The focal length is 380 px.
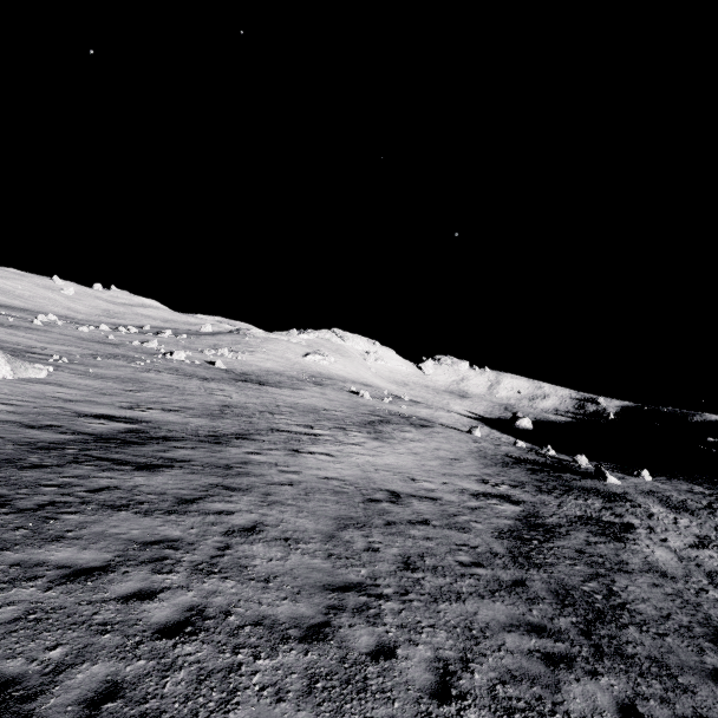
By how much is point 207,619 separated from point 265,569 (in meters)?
2.00

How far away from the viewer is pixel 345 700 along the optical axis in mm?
4990

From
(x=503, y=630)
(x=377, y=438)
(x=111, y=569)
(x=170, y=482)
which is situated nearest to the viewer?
(x=111, y=569)

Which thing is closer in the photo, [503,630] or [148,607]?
[148,607]

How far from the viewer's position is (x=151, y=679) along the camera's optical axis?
4.62 meters

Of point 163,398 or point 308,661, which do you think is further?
point 163,398

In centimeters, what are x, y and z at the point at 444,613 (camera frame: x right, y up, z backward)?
(178, -535, -779)

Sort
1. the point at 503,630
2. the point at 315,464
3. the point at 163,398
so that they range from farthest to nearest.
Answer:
the point at 163,398
the point at 315,464
the point at 503,630

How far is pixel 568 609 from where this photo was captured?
9290mm

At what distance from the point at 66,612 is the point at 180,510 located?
431 centimetres

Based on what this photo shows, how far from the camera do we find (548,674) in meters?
6.57

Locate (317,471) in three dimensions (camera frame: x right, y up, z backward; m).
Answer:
(-1.88, -5.12, -16.77)

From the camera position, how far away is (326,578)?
8.13 meters

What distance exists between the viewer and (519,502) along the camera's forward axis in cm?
2004

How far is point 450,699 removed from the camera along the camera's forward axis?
5.45m

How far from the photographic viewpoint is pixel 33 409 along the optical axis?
52.3 ft

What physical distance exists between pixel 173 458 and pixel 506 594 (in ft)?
38.4

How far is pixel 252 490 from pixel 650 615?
1187 centimetres

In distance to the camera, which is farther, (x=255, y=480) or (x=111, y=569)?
(x=255, y=480)

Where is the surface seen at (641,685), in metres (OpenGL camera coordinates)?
(5.21, -6.06, -6.90)

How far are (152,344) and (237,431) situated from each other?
4935 centimetres

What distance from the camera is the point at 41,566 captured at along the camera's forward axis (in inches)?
246

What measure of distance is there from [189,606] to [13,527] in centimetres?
411
